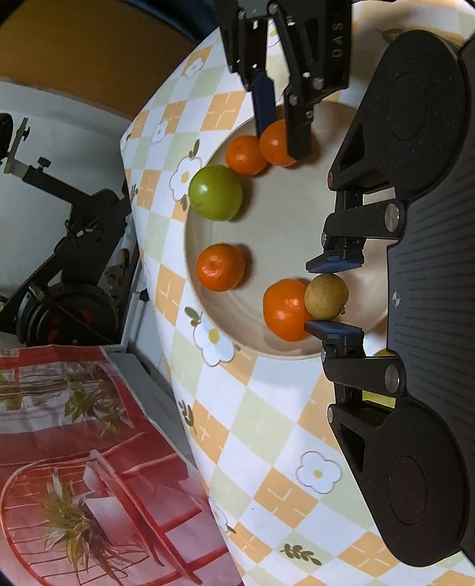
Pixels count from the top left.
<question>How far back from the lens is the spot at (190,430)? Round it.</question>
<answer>approx. 0.29 meters</answer>
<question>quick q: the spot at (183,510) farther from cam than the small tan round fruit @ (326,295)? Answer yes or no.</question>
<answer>yes</answer>
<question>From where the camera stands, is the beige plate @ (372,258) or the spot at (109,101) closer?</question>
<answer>the beige plate @ (372,258)</answer>
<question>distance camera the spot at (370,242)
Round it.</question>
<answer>approx. 0.17 meters</answer>
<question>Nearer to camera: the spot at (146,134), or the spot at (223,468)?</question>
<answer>the spot at (223,468)</answer>
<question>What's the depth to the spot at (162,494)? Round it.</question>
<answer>approx. 0.57 meters</answer>
